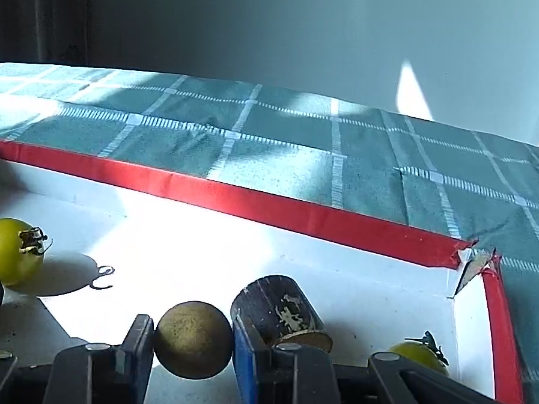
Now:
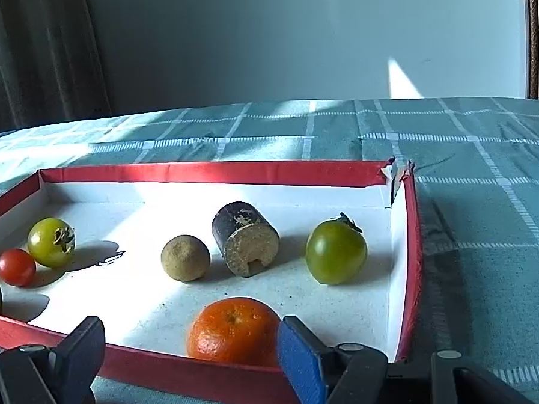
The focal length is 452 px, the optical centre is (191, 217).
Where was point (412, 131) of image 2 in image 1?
[456, 174]
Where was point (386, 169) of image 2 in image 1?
[464, 253]
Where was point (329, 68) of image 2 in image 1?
[336, 56]
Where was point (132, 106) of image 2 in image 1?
[111, 50]
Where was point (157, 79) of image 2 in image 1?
[144, 26]
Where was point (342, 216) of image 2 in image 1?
[428, 336]
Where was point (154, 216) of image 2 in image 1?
[140, 245]
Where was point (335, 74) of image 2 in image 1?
[342, 63]
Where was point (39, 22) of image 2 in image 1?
out of view
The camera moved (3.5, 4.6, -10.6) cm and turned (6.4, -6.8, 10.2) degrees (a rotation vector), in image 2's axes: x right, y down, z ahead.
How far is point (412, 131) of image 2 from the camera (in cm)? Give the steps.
In image 1: (456, 174)
Lens distortion: too large to triangulate
Depth by eye ≈ 43.5 cm
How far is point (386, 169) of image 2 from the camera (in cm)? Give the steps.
In image 1: (464, 253)
Lens distortion: too large to triangulate
Depth by eye ≈ 29.3 cm
